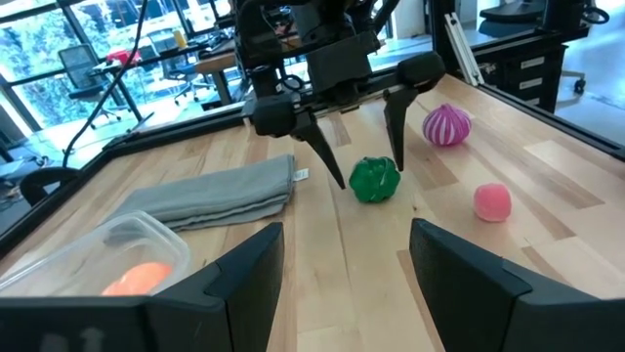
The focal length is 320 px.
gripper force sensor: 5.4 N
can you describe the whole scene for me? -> A robot arm with a black two-fingered gripper hangs over a worktable, its fingers on either side of a bumpy green object. Around it are a folded grey cloth, a clear plastic container with something orange in it, and pink and purple round objects. Behind the table is a bright office with desks, chairs and large windows.
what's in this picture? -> A black robot gripper is reaching for a green object on a table, with a folded cloth, a clear container and a few colourful round things nearby.
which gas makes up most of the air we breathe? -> Nitrogen makes up most of the air, at about 78 percent.
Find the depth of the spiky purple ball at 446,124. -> 37.6 cm.
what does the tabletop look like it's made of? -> It looks like it's made of light-coloured wood.
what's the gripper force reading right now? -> The gripper force sensor reads 5.4 N.
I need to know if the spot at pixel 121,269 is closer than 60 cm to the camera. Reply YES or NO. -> YES.
